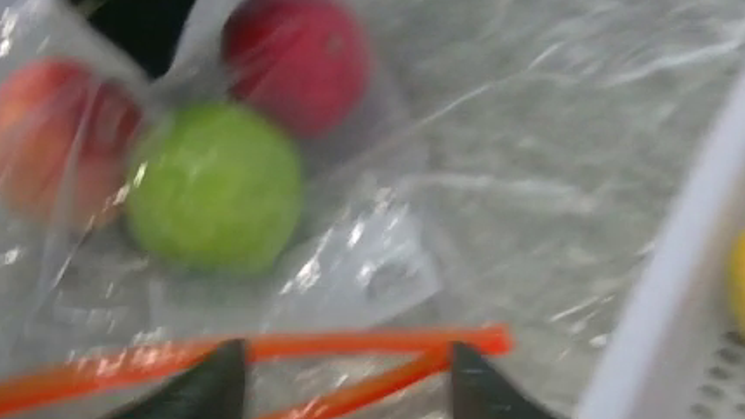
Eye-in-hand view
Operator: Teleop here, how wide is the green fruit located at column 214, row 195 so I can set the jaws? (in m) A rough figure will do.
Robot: 0.08 metres.
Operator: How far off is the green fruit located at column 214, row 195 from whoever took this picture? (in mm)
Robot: 294 millimetres.
